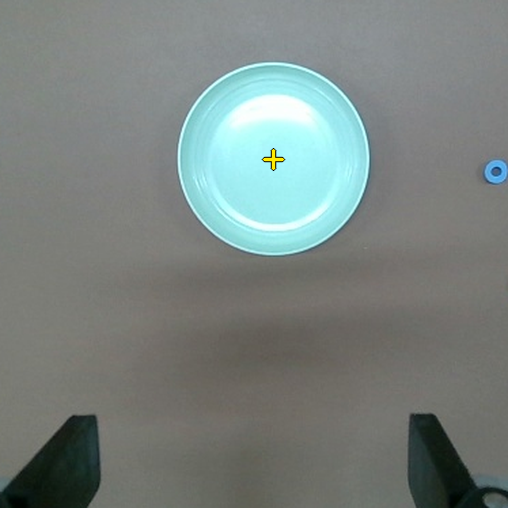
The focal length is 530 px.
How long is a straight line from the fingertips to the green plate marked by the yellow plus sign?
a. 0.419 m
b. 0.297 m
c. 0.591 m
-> a
